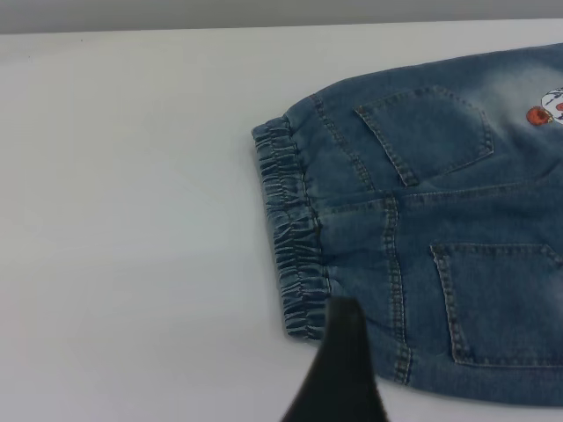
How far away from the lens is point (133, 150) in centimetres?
56.9

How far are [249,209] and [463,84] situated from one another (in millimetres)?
299

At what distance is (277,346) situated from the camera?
44.6 centimetres

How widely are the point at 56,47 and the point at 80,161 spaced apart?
0.20 m

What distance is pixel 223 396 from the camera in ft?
1.38

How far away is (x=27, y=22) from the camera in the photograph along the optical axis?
0.69 metres

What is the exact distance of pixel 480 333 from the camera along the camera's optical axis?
17.65 inches

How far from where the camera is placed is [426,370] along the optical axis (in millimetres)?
428

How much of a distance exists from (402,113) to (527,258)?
0.670 ft

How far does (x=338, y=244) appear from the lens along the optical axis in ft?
1.61

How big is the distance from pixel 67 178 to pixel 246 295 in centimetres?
22.6

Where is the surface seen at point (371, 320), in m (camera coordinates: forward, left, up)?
(0.452, -0.071, -0.086)

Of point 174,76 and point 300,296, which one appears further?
point 174,76

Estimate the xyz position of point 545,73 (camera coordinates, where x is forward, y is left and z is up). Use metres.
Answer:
(0.646, -0.307, 0.172)

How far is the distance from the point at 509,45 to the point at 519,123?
0.15m

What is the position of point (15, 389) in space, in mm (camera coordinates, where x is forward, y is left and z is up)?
(419, 210, -133)

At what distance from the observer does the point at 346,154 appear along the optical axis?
556 mm

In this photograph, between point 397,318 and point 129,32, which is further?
point 129,32

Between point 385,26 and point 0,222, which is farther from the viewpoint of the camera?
point 385,26

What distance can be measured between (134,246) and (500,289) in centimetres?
33.1

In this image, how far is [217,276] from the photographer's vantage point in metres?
0.48
